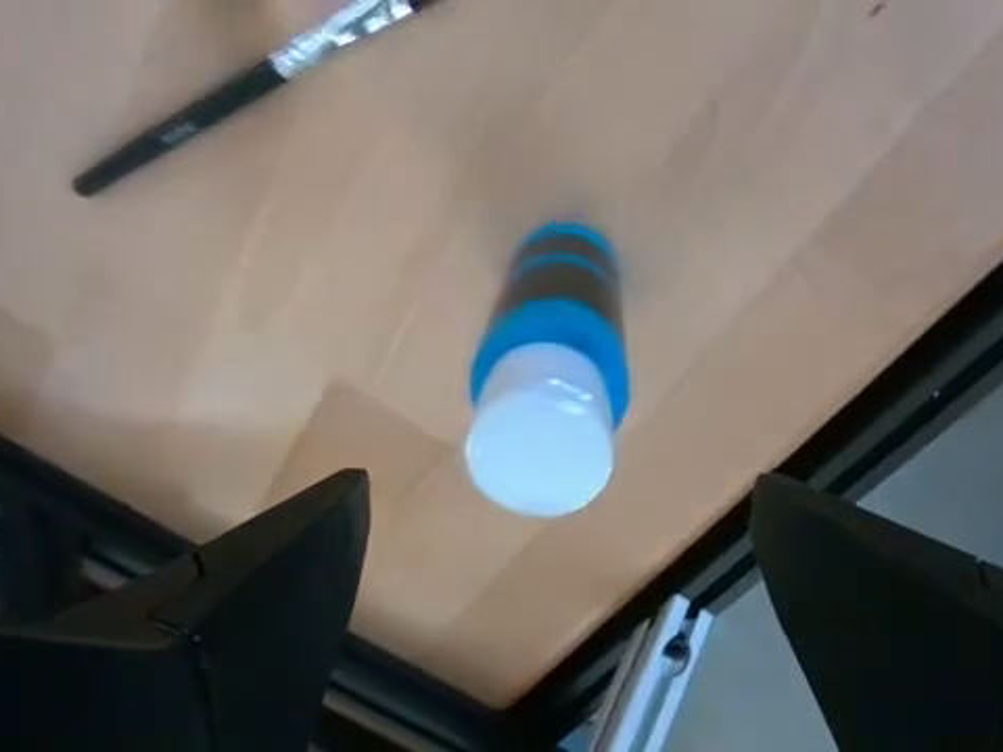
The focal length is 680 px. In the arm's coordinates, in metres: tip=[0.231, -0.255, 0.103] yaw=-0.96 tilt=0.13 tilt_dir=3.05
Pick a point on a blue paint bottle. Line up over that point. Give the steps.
Blue paint bottle: pixel (546, 377)
Going straight down, the gripper lands at: (558, 461)
Error right in the picture ≈ -0.002 m
Error up in the picture ≈ 0.014 m
Picture right, in the arm's axes = (cos(yaw), sin(yaw)) = (cos(-0.96), sin(-0.96)) = (0.574, -0.819)
Picture up, in the arm's axes = (-sin(yaw), cos(yaw)) = (0.819, 0.574)
Move = error right × picture right + error up × picture up = -0.002 × (0.574, -0.819) + 0.014 × (0.819, 0.574) = (0.010, 0.010) m
New position = tip + move = (0.231, -0.255) + (0.010, 0.010) = (0.241, -0.245) m
Length of the move = √(0.010² + 0.010²) = 0.014 m
Lined up already (within 0.02 m)? 0.014 < 0.02, so yes
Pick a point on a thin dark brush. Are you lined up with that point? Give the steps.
Thin dark brush: pixel (241, 95)
Going straight down, the gripper lands at: (558, 461)
Error right in the picture ≈ -0.092 m
Error up in the picture ≈ 0.056 m
Picture right, in the arm's axes = (cos(yaw), sin(yaw)) = (cos(-0.96), sin(-0.96)) = (0.574, -0.819)
Picture up, in the arm's axes = (-sin(yaw), cos(yaw)) = (0.819, 0.574)
Move = error right × picture right + error up × picture up = -0.092 × (0.574, -0.819) + 0.056 × (0.819, 0.574) = (-0.007, 0.107) m
New position = tip + move = (0.231, -0.255) + (-0.007, 0.107) = (0.224, -0.148) m
Length of the move = √((-0.007)² + 0.107²) = 0.107 m
Lined up (within 0.02 m)? 0.107 ≥ 0.02, so no
